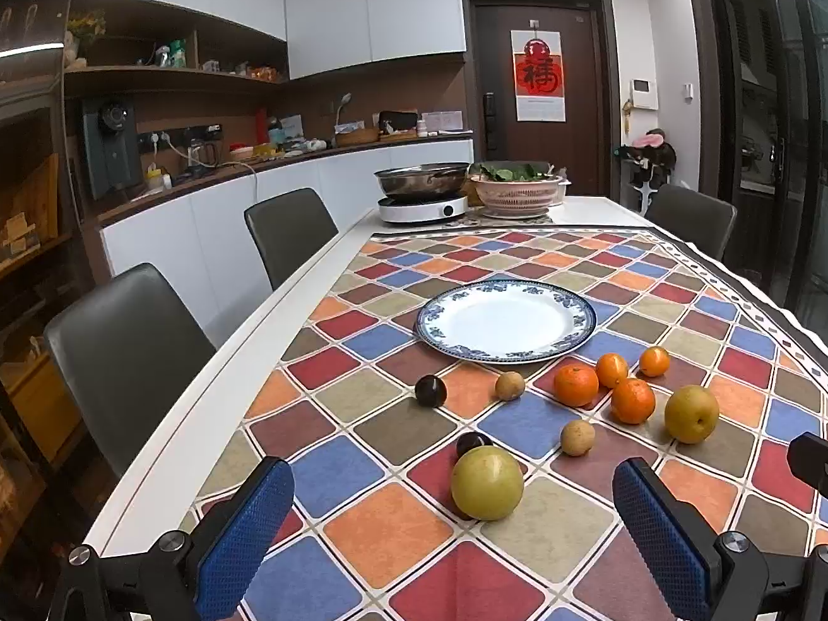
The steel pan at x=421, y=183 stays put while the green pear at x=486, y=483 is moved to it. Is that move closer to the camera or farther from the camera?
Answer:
farther
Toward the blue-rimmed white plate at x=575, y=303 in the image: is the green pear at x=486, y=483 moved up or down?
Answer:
up
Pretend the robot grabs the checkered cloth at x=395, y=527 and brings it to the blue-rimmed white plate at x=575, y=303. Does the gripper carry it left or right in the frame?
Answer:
right
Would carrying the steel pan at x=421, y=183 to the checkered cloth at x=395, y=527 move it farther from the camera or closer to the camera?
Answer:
closer
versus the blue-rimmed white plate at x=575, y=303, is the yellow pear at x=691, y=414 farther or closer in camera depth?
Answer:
closer
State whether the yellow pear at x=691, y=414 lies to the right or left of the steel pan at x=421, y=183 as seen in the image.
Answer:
right
